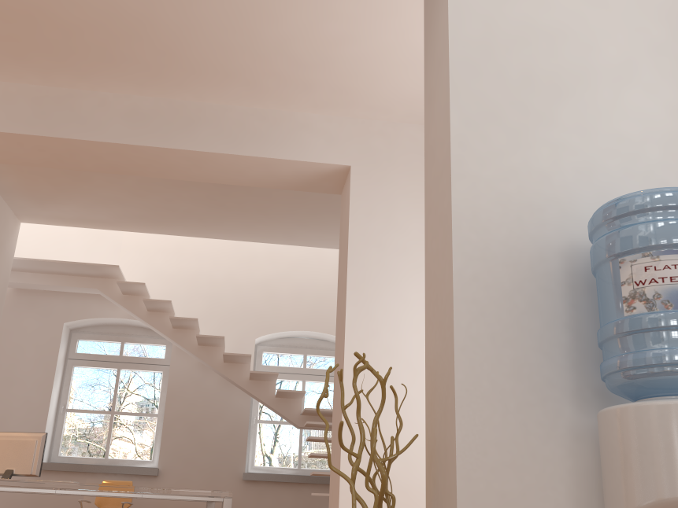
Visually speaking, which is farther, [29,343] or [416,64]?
[29,343]

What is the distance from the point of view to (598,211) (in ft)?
6.83

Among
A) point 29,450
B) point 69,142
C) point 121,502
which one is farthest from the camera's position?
point 121,502

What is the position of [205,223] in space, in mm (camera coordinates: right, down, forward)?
(-1392, -315, 7244)

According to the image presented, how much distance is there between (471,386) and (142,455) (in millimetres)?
8753

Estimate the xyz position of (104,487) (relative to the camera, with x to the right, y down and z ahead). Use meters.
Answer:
(-1.97, 1.96, 5.78)

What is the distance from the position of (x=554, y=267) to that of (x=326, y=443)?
0.93 metres

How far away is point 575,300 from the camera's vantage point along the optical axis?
7.40 ft

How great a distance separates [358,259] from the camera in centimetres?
485

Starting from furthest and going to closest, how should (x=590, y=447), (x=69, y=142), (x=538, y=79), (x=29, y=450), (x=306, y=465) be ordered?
(x=306, y=465)
(x=29, y=450)
(x=69, y=142)
(x=538, y=79)
(x=590, y=447)

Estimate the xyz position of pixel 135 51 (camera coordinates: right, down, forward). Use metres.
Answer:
(-1.33, -1.32, 4.56)

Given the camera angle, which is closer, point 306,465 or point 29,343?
point 29,343

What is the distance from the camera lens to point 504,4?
2636 mm

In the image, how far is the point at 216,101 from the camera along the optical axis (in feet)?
16.7

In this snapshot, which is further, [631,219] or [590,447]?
[590,447]

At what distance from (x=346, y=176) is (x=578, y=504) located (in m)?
3.54

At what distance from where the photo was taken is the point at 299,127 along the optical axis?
5.14m

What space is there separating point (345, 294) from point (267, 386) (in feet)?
10.7

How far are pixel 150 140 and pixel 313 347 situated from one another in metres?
4.61

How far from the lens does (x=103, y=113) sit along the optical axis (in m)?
4.96

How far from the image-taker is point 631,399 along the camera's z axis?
1.94 m

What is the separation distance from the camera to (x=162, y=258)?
875cm

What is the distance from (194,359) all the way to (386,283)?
4244 mm
